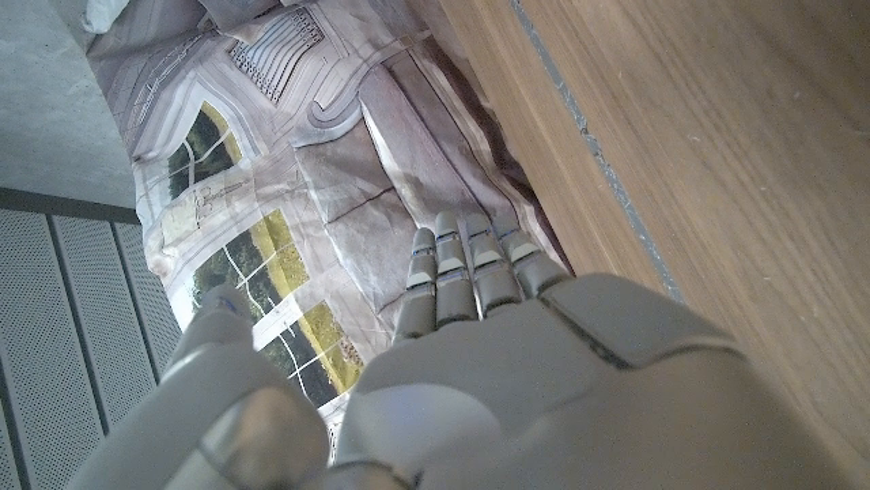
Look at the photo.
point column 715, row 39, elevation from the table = 0.0in
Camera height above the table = 5.4in
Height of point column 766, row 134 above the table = 0.0in
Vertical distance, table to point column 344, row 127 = 10.7in
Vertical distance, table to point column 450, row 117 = 3.1in
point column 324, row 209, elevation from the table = 14.0in
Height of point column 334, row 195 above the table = 13.0in
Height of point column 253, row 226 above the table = 19.3in
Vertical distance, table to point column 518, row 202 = 1.1in
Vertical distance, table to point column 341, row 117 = 10.5in
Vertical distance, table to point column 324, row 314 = 16.5in
